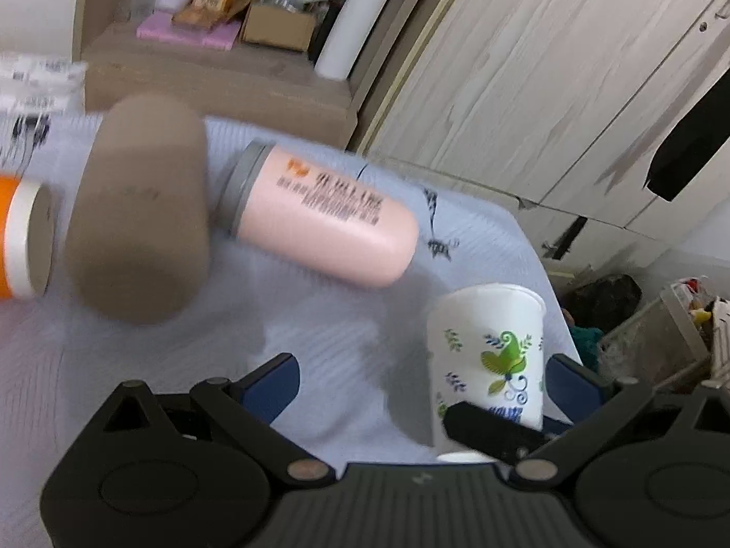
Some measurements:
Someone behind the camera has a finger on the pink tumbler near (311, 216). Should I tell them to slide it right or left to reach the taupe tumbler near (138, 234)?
Left.
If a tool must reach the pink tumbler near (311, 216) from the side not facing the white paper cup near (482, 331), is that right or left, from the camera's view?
Left.
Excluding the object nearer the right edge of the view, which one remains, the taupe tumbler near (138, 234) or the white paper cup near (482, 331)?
The taupe tumbler.
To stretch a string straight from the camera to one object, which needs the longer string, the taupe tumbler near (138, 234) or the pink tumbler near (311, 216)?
The pink tumbler.
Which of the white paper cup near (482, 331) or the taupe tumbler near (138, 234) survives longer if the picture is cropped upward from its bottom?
The taupe tumbler.
